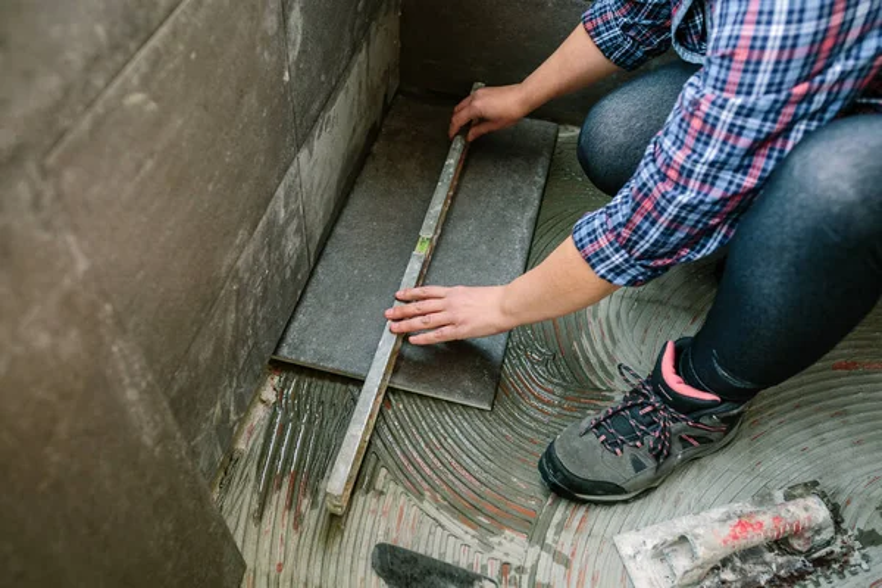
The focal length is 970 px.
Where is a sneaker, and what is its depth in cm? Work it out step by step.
Location: (640, 437)
Opposite edges: (546, 484), (740, 403)
Apparent span = √((740 - 546)² + (484 - 403)²) = 210 px
Physical span ≈ 25.0 cm
Depth = focal length × physical span / apparent span = 970 × 25.0 / 210 = 115.5 cm
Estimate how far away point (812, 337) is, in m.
1.00
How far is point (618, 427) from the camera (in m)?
1.17
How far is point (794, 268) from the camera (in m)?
0.96
